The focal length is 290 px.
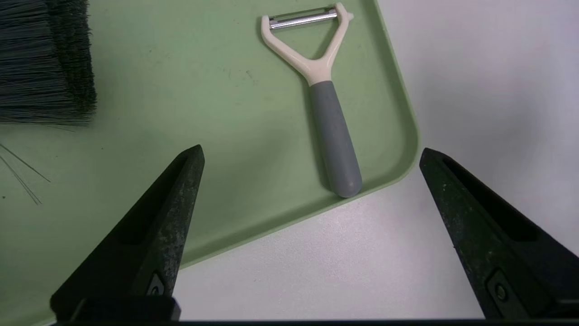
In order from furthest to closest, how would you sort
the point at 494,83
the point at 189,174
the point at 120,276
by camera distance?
the point at 494,83 → the point at 189,174 → the point at 120,276

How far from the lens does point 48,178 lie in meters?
0.196

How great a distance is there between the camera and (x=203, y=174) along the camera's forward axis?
21.3cm

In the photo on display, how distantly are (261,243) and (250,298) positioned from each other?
1.66 inches

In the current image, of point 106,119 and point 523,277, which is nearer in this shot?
point 523,277

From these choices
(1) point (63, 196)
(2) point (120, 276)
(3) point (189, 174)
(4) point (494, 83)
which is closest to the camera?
(2) point (120, 276)

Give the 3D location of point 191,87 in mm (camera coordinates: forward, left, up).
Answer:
(210, 70, 56)

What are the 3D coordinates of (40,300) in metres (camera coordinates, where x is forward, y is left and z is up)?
(0.196, 0.169, -0.092)

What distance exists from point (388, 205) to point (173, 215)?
0.188 metres

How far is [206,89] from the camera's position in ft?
0.696

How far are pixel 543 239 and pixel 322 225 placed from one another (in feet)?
0.526

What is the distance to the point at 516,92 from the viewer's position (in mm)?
254

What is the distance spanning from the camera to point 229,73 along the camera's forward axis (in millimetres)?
214

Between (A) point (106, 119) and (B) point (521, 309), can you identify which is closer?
(B) point (521, 309)

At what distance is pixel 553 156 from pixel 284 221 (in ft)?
0.823

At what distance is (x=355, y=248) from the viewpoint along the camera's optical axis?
23.3 centimetres

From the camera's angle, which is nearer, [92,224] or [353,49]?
[92,224]

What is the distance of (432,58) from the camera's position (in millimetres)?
242

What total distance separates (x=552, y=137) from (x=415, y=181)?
140mm

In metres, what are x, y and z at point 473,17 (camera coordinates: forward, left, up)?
(0.247, -0.158, 0.126)

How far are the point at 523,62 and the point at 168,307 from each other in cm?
32.6

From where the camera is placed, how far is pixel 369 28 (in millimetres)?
231

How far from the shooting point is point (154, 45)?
0.676 ft
